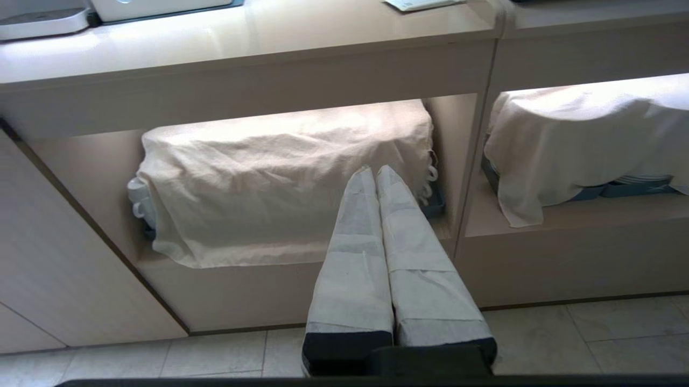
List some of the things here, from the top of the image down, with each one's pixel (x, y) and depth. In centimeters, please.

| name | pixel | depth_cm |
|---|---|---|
| beige cloth | [545, 145] | 81.9 |
| beige cloth | [267, 190] | 86.8 |
| blue tray | [612, 190] | 91.6 |
| blue tray | [589, 193] | 91.7 |
| blue tray | [435, 208] | 91.5 |

